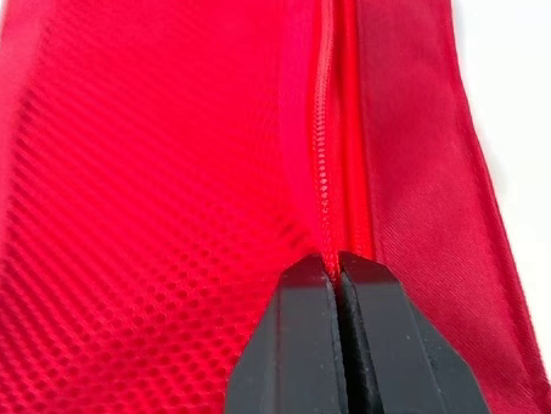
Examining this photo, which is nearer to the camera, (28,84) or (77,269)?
(77,269)

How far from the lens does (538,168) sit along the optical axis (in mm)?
137

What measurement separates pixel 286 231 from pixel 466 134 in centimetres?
6.5

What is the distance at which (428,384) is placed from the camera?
0.06 m

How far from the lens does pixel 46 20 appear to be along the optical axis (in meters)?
0.17

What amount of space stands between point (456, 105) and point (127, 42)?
106 mm

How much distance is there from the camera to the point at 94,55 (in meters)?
0.15

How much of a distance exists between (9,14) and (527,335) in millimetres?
198

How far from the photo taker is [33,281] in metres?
0.12

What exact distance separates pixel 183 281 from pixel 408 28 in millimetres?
104

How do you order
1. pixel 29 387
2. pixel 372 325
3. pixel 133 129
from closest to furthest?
pixel 372 325 < pixel 29 387 < pixel 133 129

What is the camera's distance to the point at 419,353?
6.3 centimetres

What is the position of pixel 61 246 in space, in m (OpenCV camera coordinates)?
(-0.057, 0.011, 0.128)

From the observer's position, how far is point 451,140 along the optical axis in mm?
135

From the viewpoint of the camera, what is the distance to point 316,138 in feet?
0.38

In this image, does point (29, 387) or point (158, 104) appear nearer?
point (29, 387)

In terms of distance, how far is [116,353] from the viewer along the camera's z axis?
0.364 ft

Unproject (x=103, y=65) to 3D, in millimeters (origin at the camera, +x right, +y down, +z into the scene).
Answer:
(-54, -45, 153)

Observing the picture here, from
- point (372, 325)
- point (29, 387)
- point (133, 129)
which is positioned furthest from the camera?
point (133, 129)

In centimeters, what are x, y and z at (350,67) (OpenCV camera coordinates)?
(2.2, -4.0, 13.7)

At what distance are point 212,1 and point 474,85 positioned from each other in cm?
8.9

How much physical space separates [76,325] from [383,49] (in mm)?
115
